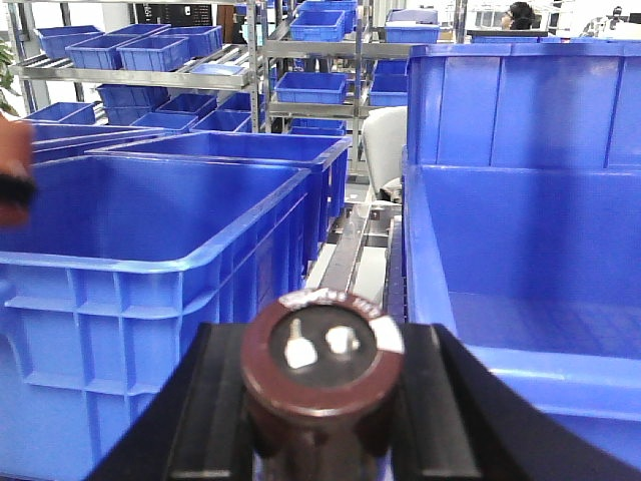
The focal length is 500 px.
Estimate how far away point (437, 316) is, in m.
0.224
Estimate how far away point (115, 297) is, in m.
0.273
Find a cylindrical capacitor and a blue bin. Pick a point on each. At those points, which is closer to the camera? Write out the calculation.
Cylindrical capacitor: at (322, 355), depth ≈ 8.6 cm
Blue bin: at (136, 251), depth ≈ 69.9 cm
Depths: 8.6 < 69.9
Closer: cylindrical capacitor
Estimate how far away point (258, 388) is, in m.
0.079
